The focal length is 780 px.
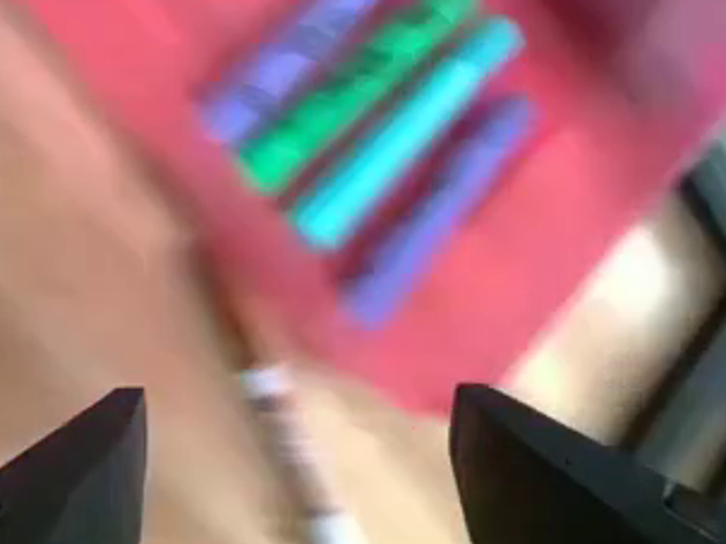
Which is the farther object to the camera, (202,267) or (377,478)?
(377,478)

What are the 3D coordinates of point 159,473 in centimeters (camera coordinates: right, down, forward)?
(-6.6, 6.5, 24.3)

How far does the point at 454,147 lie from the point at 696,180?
12.9 cm

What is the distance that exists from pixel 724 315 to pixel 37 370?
299 mm

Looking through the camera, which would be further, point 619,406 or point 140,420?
point 619,406

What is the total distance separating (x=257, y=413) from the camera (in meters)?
0.262

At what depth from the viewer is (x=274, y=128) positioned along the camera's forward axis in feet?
0.830

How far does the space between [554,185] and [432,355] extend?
0.273 feet

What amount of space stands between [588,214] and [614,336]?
8.7 centimetres

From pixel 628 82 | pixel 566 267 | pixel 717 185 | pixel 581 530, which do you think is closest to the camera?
pixel 581 530

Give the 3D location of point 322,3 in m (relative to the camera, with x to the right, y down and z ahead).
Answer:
(-0.014, -0.089, 0.260)

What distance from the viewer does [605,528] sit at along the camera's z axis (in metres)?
0.074

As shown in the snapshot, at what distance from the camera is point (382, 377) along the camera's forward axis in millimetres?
275

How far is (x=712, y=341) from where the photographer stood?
36.5cm

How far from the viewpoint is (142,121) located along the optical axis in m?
0.238

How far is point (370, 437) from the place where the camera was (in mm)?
285

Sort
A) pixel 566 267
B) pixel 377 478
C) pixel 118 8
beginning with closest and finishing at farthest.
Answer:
pixel 118 8
pixel 566 267
pixel 377 478

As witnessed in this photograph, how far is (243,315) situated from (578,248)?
0.111m

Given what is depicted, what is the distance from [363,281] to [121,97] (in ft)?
0.329

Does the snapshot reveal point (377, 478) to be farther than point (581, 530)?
Yes

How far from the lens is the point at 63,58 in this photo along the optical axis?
228mm

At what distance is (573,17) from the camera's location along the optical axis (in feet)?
1.066

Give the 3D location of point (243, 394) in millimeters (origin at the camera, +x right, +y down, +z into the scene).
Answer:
(-41, 41, 259)
